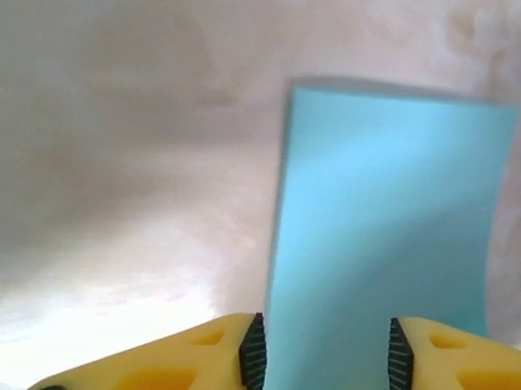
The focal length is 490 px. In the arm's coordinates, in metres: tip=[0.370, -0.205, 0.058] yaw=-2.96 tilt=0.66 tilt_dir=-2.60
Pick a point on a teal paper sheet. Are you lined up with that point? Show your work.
Teal paper sheet: pixel (391, 175)
Where the gripper would land if lowered straight down: (229, 258)
Gap right in the picture ~ 0.055 m
Gap up in the picture ~ 0.014 m
Picture right, in the arm's axes = (cos(yaw), sin(yaw)) = (cos(-2.96), sin(-2.96)) = (-0.984, -0.181)
Picture up, in the arm's axes = (-sin(yaw), cos(yaw)) = (0.181, -0.984)
Move = gap right * picture right + gap up * picture up = 0.055 * (-0.984, -0.181) + 0.014 * (0.181, -0.984) = (-0.052, -0.024) m
Goal = tip + move = (0.370, -0.205) + (-0.052, -0.024) = (0.318, -0.229) m
Distance to move = sqrt((-0.052)**2 + (-0.024)**2) = 0.057 m
Lined up (within 0.02 m)? 0.057 >= 0.02, so no
